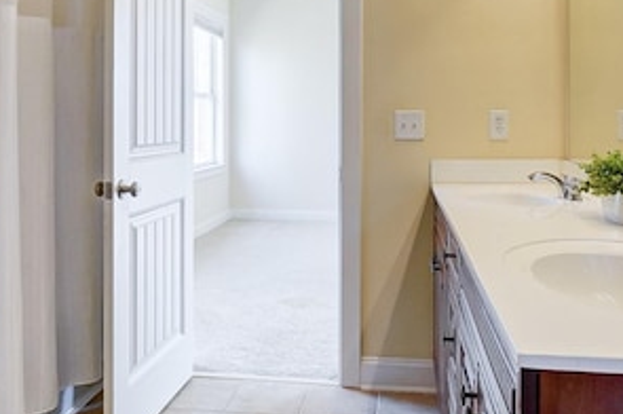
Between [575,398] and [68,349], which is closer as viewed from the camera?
[575,398]

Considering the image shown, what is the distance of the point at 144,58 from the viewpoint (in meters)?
1.88

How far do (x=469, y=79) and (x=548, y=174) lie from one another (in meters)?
0.50

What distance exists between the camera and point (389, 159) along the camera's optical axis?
7.20ft

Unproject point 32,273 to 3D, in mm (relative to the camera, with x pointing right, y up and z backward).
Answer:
(-919, -196, -1878)

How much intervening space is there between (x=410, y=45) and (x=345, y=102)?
0.37 meters

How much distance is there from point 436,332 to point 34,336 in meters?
1.41

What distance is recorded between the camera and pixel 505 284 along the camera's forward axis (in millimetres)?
950

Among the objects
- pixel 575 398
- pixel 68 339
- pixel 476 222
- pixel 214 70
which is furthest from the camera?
pixel 214 70

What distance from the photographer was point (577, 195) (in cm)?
178

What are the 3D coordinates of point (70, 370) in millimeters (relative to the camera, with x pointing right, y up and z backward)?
(-893, -582, -2180)

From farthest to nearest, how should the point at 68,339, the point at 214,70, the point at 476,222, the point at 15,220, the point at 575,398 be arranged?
the point at 214,70 → the point at 68,339 → the point at 15,220 → the point at 476,222 → the point at 575,398

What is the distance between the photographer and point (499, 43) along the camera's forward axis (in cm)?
204

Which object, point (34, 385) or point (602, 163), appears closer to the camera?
point (602, 163)

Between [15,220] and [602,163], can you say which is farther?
[15,220]

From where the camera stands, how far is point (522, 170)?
2107 mm

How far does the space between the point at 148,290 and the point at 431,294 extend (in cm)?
113

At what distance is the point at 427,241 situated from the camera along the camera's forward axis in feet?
7.36

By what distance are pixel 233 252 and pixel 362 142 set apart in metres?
2.67

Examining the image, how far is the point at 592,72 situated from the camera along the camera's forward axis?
1.82 m

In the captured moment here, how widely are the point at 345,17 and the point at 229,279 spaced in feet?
7.56

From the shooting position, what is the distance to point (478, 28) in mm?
2038

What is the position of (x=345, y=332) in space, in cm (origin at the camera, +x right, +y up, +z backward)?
(16, -50, -234)
